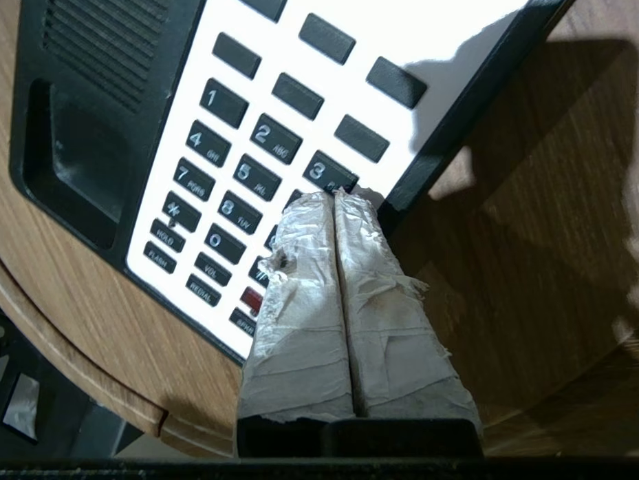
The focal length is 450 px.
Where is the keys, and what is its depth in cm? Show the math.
Position in the image: (253, 168)
Opposite edges: (238, 165), (276, 191)
Size in pixels = √((276 − 238)² + (191 − 165)²) = 46 px
Real size ≈ 1.5 cm
Distance = focal length × real size / size in pixels = 450 × 1.5 / 46 = 14.7 cm
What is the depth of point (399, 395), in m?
0.070
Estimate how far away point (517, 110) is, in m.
0.140
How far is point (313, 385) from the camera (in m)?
0.071
